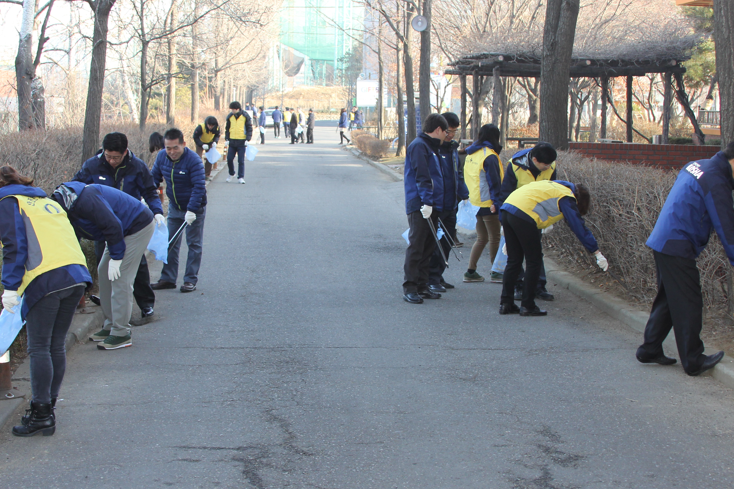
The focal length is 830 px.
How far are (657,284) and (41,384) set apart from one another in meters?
4.75

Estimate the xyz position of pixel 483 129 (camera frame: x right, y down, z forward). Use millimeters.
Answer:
(1260, -1249, 9001)

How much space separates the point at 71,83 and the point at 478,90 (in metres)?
13.0

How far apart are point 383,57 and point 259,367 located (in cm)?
4678

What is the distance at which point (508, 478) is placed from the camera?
4196mm

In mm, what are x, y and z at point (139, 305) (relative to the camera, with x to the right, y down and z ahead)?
(-2057, 552, 7575)

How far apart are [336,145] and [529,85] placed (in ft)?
46.3

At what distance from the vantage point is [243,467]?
4.35 metres

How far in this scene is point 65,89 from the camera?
26.8m

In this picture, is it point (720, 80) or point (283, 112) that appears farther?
point (283, 112)

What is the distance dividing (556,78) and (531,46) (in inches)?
229

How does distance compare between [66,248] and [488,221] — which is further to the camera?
[488,221]

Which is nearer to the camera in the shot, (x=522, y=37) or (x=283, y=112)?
(x=522, y=37)

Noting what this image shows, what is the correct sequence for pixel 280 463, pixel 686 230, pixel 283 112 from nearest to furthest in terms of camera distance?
pixel 280 463, pixel 686 230, pixel 283 112

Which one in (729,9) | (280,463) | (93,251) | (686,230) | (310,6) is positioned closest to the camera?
(280,463)

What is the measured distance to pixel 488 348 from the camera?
6695 mm

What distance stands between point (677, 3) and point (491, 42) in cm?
409

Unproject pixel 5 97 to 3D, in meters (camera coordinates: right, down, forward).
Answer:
(-14.19, -5.78, 33.01)

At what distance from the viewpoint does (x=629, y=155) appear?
687 inches

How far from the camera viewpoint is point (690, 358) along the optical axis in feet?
19.3

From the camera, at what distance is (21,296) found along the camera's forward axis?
478cm

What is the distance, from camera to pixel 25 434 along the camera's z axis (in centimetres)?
480

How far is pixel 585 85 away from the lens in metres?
30.7
